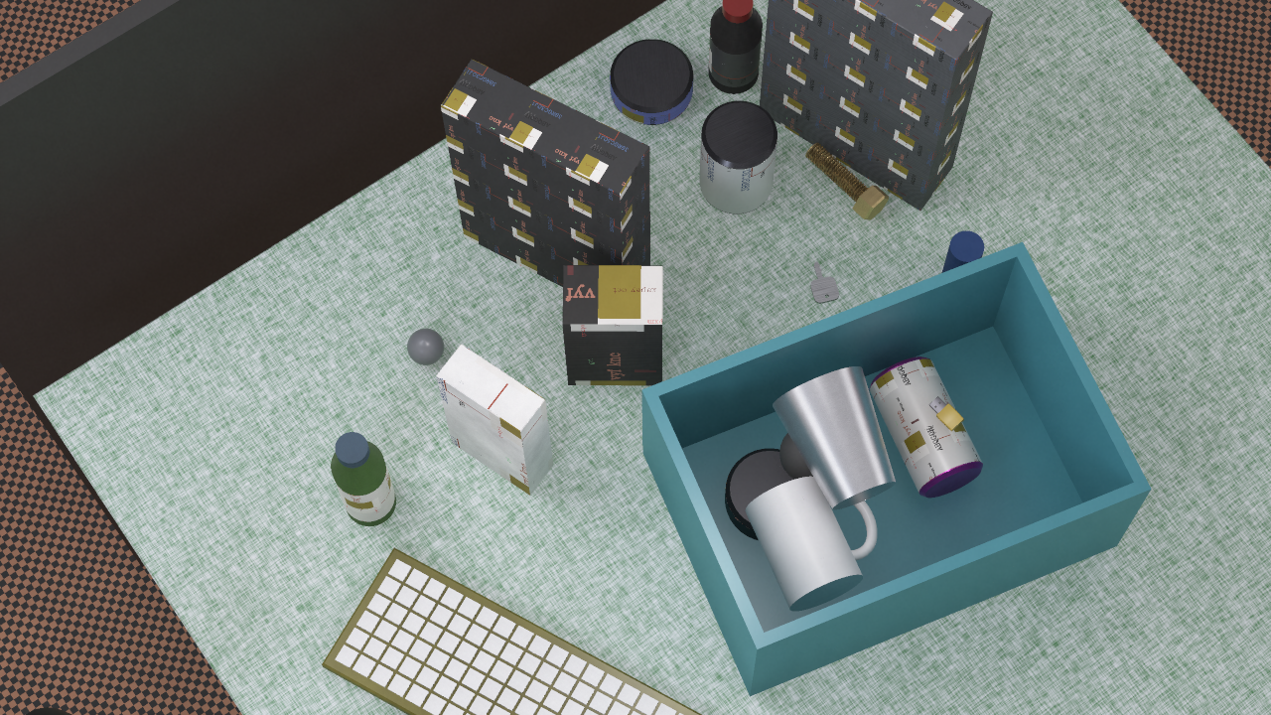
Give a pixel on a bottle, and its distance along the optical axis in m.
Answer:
[362, 480], 2.168 m

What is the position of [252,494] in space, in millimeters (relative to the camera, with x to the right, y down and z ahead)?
(-368, 131, 2291)

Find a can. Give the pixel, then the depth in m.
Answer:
(920, 428), 2.239 m

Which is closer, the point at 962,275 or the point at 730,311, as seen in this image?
the point at 962,275

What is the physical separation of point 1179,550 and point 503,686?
0.65 meters

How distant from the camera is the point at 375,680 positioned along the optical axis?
2.20 meters

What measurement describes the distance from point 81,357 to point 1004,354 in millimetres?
986

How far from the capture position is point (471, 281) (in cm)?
237.2

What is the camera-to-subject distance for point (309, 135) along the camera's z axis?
2484mm

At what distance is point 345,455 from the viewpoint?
7.020ft

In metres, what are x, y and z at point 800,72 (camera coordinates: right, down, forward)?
(0.160, -0.276, 2.311)

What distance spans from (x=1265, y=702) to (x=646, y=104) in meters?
0.83

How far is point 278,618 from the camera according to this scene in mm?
2245

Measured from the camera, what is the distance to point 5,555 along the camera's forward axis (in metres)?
3.16

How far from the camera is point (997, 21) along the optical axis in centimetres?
247.6

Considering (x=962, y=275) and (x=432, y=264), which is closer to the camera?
(x=962, y=275)

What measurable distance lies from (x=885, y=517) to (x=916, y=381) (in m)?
0.13

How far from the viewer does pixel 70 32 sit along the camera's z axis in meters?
3.45

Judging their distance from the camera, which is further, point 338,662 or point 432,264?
point 432,264
